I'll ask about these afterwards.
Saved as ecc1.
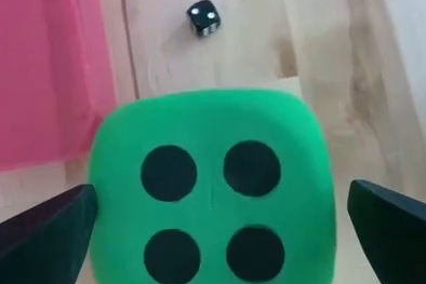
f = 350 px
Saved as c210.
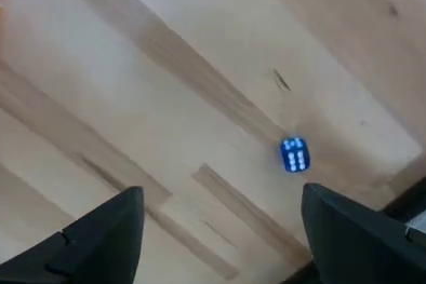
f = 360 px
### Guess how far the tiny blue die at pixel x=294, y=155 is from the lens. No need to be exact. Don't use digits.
one hundred eighty-nine millimetres

